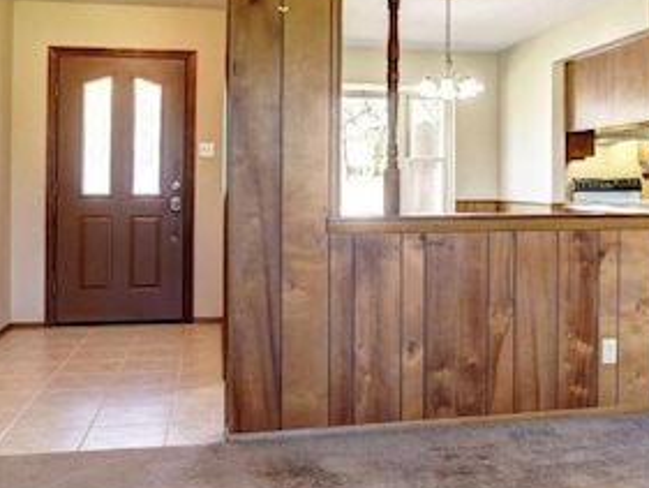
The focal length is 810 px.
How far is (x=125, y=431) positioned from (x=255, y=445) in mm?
623

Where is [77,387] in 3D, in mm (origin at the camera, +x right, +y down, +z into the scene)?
(-1275, 751, 4442)

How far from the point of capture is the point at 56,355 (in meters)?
5.29

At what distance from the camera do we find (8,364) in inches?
199

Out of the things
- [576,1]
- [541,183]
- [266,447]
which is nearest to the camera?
[266,447]

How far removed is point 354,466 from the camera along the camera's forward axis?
3091 millimetres

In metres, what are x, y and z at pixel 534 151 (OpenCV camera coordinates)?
(1.90, -0.83, 7.12)

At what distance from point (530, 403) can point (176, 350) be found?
255cm

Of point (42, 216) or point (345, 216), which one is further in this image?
point (42, 216)

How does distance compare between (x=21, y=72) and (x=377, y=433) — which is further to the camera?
(x=21, y=72)

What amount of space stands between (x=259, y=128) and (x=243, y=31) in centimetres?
40

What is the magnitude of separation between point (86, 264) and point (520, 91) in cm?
408

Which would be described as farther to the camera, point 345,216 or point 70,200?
point 70,200

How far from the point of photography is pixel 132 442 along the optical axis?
3.47m

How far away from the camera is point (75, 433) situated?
11.9 feet

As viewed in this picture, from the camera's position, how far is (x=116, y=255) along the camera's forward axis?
6350mm

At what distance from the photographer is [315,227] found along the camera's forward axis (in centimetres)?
347

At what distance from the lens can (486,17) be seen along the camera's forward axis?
6236 millimetres

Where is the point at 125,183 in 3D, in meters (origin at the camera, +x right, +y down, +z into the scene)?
(-1.47, -0.45, 6.33)

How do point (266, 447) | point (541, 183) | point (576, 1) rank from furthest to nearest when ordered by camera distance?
point (541, 183) → point (576, 1) → point (266, 447)

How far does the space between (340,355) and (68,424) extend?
1.26m

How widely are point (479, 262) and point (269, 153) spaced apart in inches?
41.3

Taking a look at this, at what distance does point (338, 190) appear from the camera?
3.51 meters
